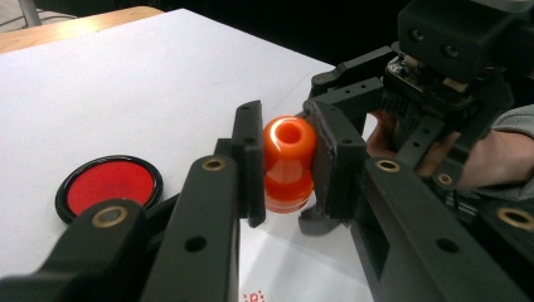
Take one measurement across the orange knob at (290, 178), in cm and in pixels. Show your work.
Physical size ~ 3.7 cm
Opposite edges: (290, 116), (290, 212)
Size in the image = 212 - 116 = 96 px
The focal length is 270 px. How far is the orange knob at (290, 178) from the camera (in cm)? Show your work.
Depth = focal length * physical size / size in the image = 270 * 3.7 / 96 = 10.4 cm
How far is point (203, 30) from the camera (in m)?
0.480
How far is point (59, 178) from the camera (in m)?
0.209
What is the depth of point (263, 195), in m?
0.084
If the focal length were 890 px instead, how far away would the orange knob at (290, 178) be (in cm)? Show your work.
Depth = focal length * physical size / size in the image = 890 * 3.7 / 96 = 34.3 cm
